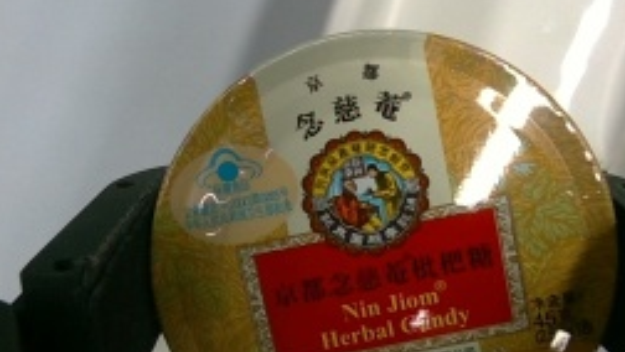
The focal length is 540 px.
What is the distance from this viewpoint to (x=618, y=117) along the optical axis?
0.267 meters

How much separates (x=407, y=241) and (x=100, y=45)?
258 millimetres

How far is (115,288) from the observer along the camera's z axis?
7.2 centimetres

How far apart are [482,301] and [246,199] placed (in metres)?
0.031

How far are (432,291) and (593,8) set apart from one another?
0.259 meters

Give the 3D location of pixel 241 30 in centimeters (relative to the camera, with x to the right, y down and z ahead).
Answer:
(-3.6, -7.5, 27.6)

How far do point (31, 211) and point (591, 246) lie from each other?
281 millimetres

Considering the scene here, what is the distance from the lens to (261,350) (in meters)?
0.067

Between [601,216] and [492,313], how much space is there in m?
0.018

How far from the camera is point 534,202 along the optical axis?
0.210ft

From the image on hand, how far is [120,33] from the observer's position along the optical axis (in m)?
0.279

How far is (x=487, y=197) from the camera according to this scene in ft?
0.210

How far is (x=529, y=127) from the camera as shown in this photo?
6.3 centimetres

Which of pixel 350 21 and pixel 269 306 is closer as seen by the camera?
pixel 269 306

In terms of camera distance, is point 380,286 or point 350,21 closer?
point 380,286

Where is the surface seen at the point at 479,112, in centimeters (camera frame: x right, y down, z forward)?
(2.0, -0.7, 6.3)

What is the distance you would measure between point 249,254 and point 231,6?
23.5 centimetres

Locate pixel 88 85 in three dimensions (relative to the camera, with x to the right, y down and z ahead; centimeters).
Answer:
(-11.7, -4.7, 28.0)

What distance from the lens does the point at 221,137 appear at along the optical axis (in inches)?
2.52

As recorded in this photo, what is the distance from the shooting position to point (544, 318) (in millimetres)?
66

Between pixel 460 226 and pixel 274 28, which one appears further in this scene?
pixel 274 28
